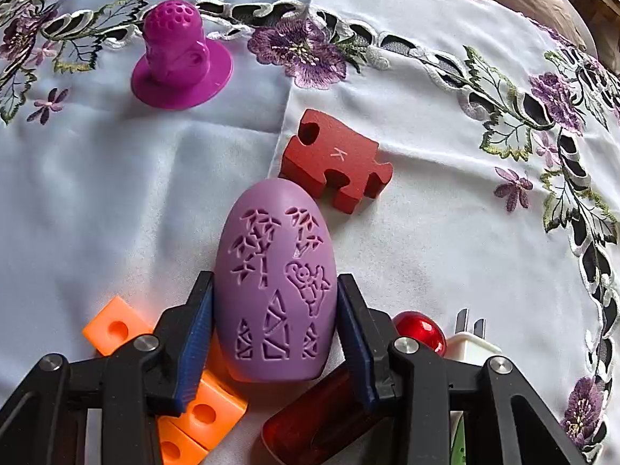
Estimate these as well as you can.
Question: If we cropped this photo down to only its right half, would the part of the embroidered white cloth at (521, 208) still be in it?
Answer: yes

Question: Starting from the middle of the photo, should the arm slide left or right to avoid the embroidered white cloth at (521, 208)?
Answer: left

